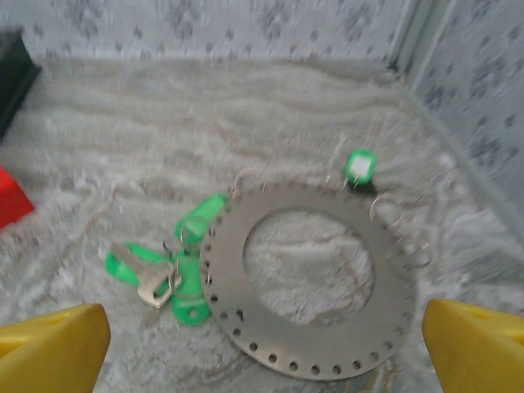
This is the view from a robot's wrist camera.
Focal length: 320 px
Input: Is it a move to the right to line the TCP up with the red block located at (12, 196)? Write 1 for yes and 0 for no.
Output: 0
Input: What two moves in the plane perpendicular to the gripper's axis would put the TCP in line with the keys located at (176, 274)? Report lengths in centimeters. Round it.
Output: left by 5 cm / down by 5 cm
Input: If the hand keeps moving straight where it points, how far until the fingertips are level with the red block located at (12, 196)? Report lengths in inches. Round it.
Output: 5 in
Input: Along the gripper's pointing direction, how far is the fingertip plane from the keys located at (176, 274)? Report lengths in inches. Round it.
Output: 3 in
